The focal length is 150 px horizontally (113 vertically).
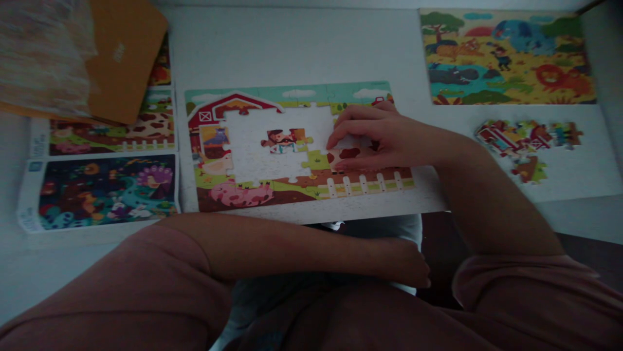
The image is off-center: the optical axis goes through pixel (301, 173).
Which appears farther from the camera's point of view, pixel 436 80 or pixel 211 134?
pixel 436 80

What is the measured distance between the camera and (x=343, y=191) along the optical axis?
0.219m

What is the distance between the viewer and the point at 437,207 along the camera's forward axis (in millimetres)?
230

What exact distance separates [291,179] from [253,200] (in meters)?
0.065

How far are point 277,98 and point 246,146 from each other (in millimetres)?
106

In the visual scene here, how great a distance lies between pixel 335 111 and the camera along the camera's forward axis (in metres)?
0.229

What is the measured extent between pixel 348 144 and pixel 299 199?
0.426 feet

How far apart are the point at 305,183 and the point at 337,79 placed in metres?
0.216

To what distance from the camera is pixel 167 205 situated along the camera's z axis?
0.644 ft

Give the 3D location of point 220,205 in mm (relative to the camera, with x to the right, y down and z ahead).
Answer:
(-110, 58, 204)

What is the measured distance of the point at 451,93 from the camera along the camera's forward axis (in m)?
0.243

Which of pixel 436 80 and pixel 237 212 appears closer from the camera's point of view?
pixel 237 212

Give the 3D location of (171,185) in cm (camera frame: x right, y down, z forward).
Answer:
(-17.3, 2.1, 19.9)

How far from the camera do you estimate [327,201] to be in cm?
21.7

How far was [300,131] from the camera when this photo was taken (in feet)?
0.727

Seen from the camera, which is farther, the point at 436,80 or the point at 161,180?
the point at 436,80

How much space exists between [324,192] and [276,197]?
6.9 centimetres

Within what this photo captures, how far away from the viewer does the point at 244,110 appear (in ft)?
0.713

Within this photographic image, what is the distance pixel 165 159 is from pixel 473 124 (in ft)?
1.541

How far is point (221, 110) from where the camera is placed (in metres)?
0.214

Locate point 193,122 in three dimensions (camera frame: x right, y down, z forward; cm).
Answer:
(-15.2, -9.4, 21.1)
